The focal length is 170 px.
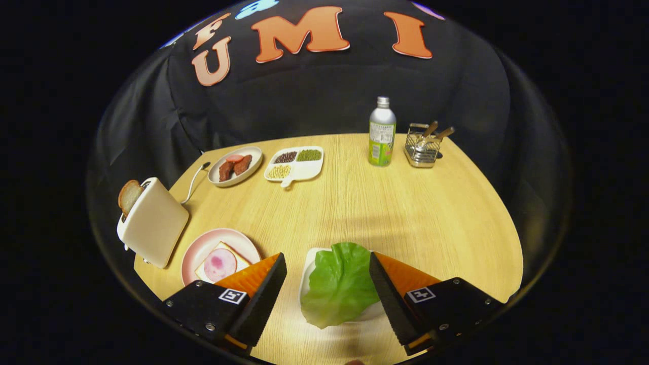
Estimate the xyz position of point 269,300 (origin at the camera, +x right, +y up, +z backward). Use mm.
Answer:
(-40, -85, -82)

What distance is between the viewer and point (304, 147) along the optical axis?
20.44 inches

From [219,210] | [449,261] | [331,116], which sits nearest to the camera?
[449,261]

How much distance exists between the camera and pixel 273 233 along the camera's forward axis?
29.8cm

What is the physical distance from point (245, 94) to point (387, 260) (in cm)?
87.3

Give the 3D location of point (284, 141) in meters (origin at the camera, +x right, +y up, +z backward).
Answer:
(-0.177, 0.219, -0.618)

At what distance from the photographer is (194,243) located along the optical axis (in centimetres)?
23.9

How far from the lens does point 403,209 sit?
30.7 cm

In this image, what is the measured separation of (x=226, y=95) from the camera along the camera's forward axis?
0.596 meters

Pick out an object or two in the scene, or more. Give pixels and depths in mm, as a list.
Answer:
- white tray [307,268]: 234 mm

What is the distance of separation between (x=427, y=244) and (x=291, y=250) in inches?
9.51

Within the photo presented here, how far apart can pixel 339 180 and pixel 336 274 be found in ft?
0.812

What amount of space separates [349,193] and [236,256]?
26.7 centimetres

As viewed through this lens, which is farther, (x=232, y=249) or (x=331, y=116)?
(x=331, y=116)

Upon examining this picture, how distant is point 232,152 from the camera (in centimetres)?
54.9

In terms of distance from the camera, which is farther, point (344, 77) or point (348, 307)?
point (344, 77)

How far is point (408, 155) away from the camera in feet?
1.359

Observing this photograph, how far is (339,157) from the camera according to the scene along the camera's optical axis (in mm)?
470
